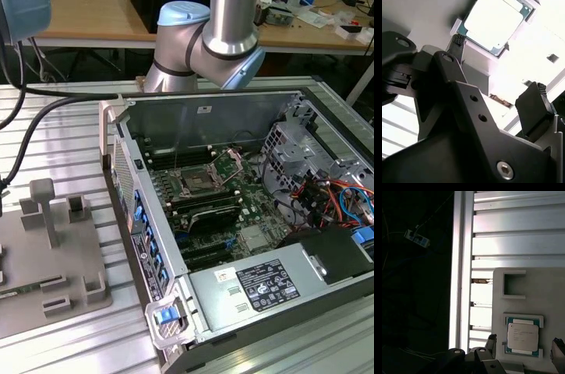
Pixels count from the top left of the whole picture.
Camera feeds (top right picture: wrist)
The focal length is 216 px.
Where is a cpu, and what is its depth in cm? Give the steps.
Location: (494, 18)
Endpoints: (473, 5), (513, 32)
Apparent size = √((513 - 473)² + (32 - 5)²) = 48 px
Real size ≈ 4.3 cm
Distance from the camera = focal length × real size / apparent size = 216 × 4.3 / 48 = 19.3 cm
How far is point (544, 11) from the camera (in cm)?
19.9
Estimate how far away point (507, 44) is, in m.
0.21
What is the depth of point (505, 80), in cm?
25.5
